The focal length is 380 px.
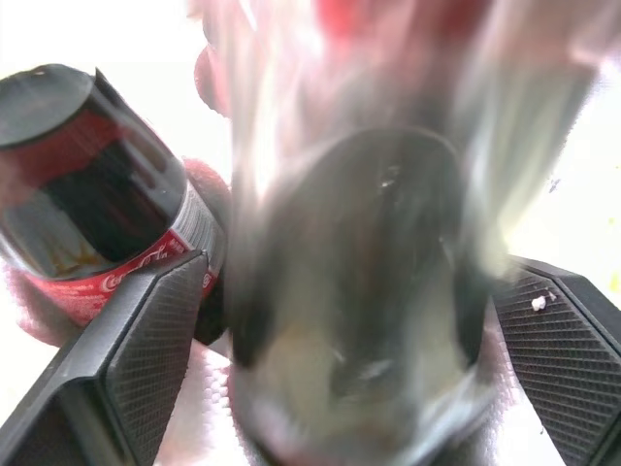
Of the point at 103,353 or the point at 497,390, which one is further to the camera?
the point at 497,390

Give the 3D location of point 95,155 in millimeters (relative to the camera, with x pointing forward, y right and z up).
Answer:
(74, -42, 15)

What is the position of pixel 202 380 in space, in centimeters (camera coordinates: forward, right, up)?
(8.9, -2.5, -3.4)

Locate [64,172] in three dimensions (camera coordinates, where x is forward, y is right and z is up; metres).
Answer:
(0.073, -0.047, 0.012)

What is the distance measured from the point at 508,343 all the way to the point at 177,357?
0.074m

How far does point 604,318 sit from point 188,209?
9.0cm

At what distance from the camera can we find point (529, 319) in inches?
3.17

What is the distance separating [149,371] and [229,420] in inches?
1.01

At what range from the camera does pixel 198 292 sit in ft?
0.298

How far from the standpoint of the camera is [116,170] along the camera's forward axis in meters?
0.078

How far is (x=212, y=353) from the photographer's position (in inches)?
3.64

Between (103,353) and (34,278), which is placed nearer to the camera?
(103,353)

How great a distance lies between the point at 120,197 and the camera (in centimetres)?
8.0

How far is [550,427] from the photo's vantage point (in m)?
0.073

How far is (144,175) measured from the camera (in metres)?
0.084

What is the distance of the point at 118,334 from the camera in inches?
2.43

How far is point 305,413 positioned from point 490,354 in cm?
4.5

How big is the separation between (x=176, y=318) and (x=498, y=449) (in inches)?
2.88

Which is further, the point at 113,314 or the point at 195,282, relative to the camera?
the point at 195,282

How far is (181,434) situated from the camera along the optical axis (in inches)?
3.20

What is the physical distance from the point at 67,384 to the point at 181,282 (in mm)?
31
